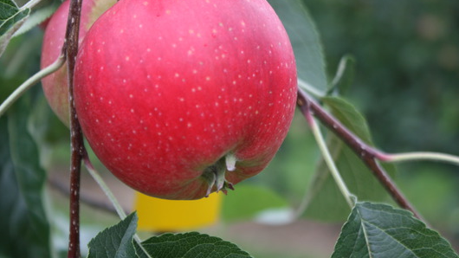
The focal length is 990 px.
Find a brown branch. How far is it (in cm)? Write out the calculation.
Pixel: (356, 147)
Endpoints: (299, 88), (420, 218)
Span in pixels = √((420 - 299)² + (218 - 88)²) = 178 px
Physical span ≈ 6.8 cm
Distance from the camera = focal length · physical span / span in pixels = 990 · 6.8 / 178 = 37.8 cm
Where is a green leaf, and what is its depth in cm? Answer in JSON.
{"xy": [285, 12], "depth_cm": 44.4}
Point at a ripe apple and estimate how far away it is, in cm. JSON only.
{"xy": [186, 86], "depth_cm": 30.4}
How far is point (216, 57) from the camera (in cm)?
30.5
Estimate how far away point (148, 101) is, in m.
0.30
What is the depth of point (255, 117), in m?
0.31
